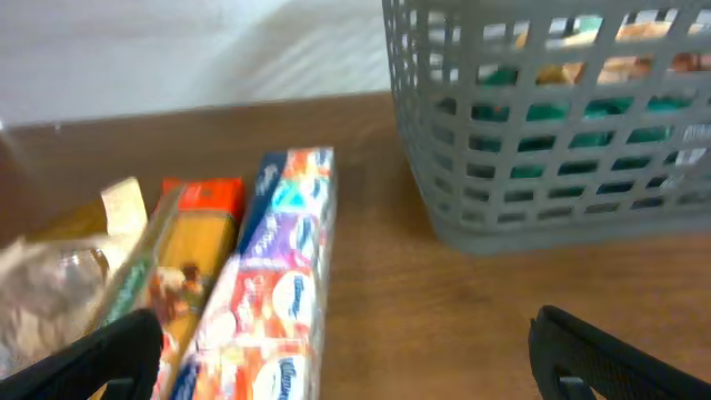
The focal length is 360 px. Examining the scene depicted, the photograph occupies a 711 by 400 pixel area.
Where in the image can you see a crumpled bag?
[51,277]

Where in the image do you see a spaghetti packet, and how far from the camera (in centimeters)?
[183, 256], 28.5 centimeters

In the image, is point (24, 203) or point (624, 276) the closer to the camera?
point (624, 276)

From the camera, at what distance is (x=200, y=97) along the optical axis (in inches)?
23.02

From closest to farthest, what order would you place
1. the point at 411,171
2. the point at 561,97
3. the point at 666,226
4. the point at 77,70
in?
the point at 561,97 < the point at 666,226 < the point at 411,171 < the point at 77,70

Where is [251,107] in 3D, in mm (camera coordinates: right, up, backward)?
(-171, 151, -581)

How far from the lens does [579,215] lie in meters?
0.277

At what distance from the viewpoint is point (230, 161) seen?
1.502ft

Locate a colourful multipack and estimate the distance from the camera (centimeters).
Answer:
(278, 290), 22.3 centimeters

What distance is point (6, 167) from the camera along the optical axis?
0.487m

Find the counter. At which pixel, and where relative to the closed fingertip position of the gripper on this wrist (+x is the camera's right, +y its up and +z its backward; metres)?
(446,311), offset (0.067, -0.050, -0.175)

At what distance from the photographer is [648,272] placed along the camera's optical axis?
28.4cm

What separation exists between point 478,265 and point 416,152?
10.9 centimetres

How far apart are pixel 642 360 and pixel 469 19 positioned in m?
0.157

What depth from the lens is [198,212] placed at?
0.326m

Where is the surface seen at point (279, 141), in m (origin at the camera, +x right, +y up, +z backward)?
(-0.105, 0.080, -0.488)

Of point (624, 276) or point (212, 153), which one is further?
point (212, 153)

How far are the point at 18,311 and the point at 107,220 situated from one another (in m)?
0.095

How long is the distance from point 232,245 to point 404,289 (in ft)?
0.507

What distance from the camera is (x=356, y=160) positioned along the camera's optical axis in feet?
1.444

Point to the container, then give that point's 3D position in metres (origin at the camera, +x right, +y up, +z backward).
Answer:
(532, 190), at (0.125, 0.007, -0.256)

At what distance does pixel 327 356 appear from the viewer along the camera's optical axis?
25.0 cm
